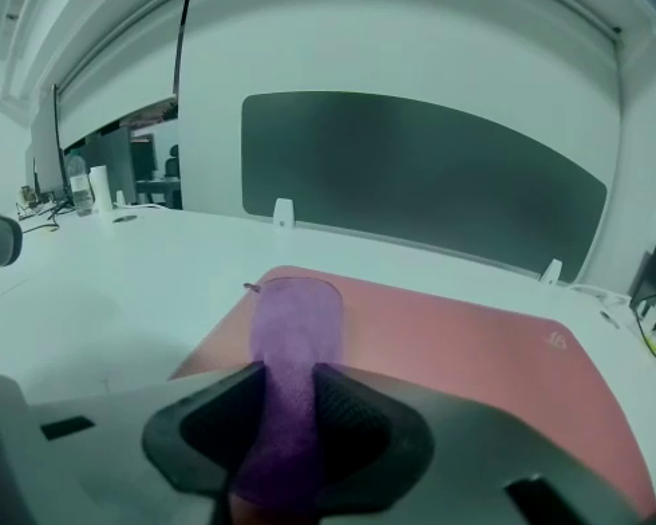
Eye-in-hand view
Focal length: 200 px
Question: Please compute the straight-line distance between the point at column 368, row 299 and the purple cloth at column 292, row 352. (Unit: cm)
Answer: Estimated: 12 centimeters.

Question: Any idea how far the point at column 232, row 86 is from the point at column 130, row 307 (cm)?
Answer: Close to 74 centimeters.

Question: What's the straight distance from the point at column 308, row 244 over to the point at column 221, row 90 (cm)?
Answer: Around 67 centimeters, point to point.

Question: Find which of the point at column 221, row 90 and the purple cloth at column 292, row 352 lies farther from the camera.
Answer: The point at column 221, row 90 sits farther back.

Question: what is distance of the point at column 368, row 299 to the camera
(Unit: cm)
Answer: I'd say 21 centimeters.

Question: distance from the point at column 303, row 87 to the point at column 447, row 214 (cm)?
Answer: Estimated: 53 centimeters.

